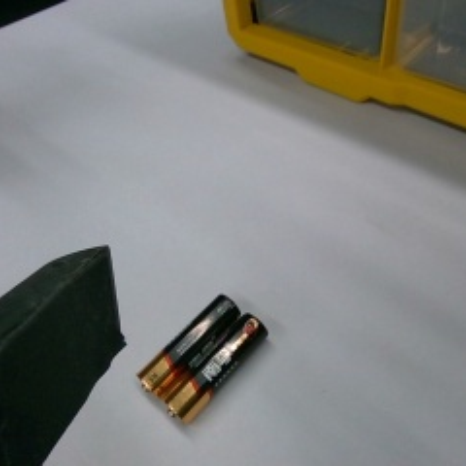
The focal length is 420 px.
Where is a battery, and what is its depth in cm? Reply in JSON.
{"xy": [247, 331], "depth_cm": 17.7}
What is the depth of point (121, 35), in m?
0.389
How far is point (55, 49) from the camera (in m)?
0.384
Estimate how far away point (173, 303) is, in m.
0.198
